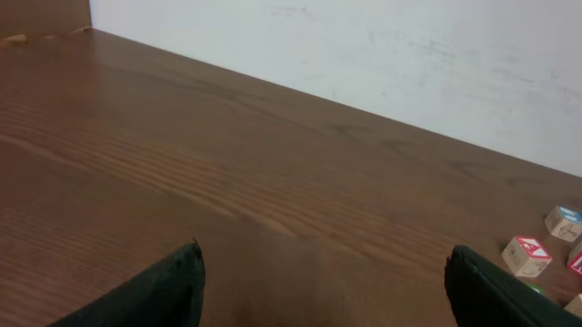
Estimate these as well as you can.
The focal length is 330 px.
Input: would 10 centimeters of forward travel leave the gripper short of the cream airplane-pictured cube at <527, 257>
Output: yep
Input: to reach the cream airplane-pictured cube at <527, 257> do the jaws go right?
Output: yep
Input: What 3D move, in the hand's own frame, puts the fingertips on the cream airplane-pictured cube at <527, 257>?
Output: 20.7 centimeters to the right, then 17.7 centimeters down, then 17.8 centimeters forward
